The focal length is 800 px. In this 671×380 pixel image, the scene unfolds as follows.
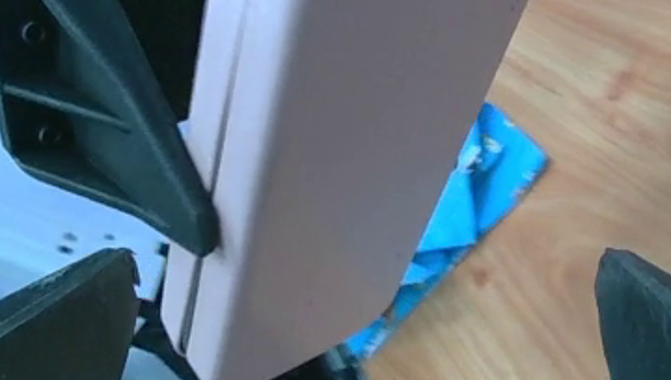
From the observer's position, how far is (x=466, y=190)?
1.941 feet

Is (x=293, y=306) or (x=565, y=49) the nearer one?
(x=293, y=306)

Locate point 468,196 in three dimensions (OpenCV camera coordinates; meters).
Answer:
(0.100, 0.005, 0.588)

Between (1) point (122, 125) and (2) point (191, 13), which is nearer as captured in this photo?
(1) point (122, 125)

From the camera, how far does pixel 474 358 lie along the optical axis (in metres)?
0.526

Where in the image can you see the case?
(358,90)

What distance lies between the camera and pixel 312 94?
15.6 centimetres

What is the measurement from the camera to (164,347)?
0.573 meters

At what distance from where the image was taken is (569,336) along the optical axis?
0.476m

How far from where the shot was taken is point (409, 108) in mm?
180

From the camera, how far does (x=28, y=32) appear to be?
0.216 m

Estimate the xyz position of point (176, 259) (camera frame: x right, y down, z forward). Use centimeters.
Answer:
(-4.1, 1.8, 21.6)

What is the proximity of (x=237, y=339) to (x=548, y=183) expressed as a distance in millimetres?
388

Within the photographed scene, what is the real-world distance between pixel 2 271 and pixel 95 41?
1.312ft

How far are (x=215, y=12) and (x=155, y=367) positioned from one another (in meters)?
0.757

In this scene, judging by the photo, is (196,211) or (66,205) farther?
(66,205)

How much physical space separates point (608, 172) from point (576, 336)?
115 mm

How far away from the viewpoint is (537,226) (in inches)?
21.34
